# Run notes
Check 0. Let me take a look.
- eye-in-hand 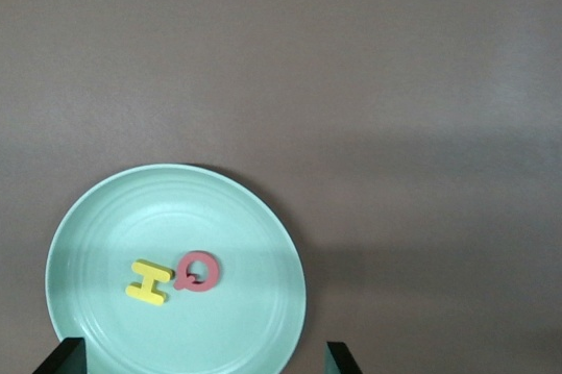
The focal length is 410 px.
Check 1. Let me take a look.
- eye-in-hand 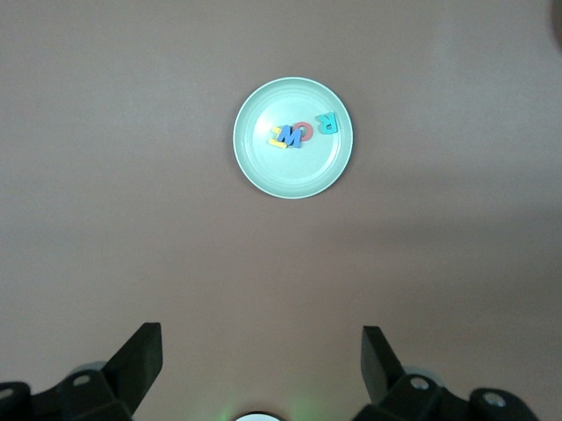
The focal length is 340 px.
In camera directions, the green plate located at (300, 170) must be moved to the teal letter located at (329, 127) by 48 mm to the right, 71 mm up and 19 mm back.
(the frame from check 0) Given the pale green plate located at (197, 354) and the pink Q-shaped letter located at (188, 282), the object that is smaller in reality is the pink Q-shaped letter.
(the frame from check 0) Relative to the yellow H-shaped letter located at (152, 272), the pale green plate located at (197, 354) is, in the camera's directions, 34 mm to the right, 69 mm down and 13 mm forward.
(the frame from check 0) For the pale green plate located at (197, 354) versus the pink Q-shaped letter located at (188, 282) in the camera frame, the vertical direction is down.
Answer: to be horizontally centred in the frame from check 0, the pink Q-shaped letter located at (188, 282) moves right.
